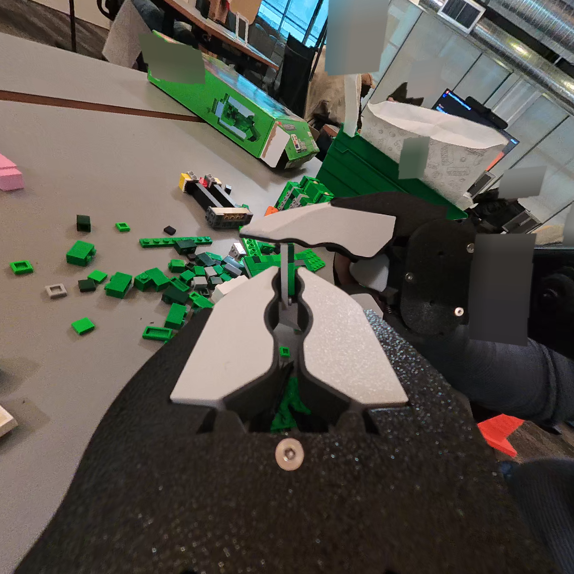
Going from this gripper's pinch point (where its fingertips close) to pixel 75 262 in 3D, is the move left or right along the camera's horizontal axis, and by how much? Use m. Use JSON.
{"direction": "left", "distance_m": 0.143}

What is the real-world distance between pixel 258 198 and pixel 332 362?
339mm

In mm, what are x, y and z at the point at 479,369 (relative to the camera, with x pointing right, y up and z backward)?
(208, -89, -260)

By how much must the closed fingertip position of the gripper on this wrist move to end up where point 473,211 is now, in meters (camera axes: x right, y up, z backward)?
(2.397, 0.960, -2.948)

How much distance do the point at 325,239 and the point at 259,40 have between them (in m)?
5.666

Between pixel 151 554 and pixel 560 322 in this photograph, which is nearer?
pixel 151 554

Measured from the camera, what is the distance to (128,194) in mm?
235

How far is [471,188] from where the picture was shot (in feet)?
8.659

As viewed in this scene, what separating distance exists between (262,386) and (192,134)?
465 mm

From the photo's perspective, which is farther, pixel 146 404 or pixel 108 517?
pixel 146 404

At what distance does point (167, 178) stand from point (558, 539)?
547mm

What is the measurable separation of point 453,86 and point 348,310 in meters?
7.228

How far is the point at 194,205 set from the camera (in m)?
0.275

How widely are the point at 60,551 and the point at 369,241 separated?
154 mm

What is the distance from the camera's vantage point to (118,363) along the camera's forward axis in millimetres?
139

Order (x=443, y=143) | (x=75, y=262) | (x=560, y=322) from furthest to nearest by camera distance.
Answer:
(x=443, y=143)
(x=75, y=262)
(x=560, y=322)

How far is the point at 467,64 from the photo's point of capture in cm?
466.6

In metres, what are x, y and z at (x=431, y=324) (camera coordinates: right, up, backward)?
(0.092, -0.024, -0.154)

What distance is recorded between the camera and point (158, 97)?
17.20 inches

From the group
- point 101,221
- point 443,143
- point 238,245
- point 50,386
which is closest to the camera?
point 50,386

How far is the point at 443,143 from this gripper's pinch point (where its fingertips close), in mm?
369

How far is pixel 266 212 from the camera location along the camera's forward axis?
35.1 cm

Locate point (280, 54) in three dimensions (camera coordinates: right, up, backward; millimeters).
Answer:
(-112, 4066, -4207)

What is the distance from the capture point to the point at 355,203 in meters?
0.140

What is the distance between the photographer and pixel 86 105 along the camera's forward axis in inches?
12.00

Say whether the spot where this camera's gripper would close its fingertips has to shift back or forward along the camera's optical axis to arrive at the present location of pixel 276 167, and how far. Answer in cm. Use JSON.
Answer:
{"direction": "forward", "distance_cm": 35.6}
